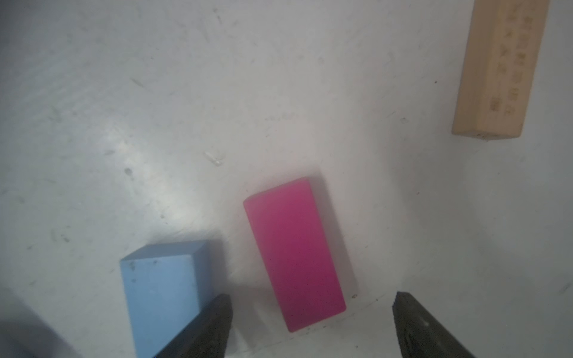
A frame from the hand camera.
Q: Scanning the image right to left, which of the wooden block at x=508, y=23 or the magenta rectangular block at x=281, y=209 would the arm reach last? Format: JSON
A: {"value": "the magenta rectangular block"}
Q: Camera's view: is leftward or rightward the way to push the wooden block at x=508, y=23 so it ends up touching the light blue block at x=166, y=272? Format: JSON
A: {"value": "leftward"}
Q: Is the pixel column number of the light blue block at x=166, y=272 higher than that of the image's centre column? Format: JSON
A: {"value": "no"}
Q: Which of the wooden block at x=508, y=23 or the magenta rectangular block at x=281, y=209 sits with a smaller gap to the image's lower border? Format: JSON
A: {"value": "the magenta rectangular block"}
